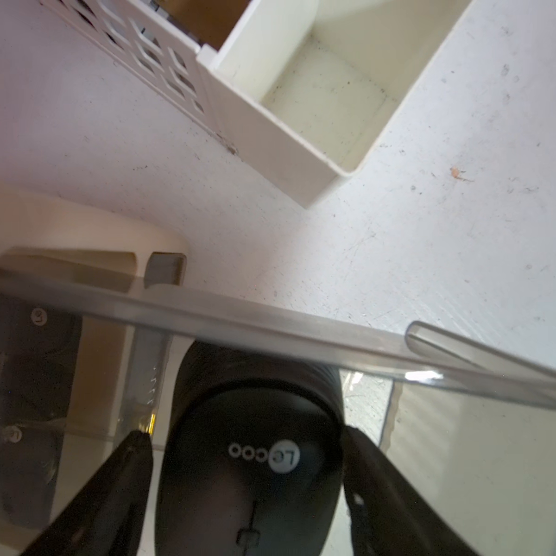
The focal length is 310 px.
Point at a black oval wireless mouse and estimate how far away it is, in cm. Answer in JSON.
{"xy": [254, 481], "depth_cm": 8.5}
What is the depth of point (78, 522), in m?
0.06
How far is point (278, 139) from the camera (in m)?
0.12
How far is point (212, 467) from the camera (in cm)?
8.6
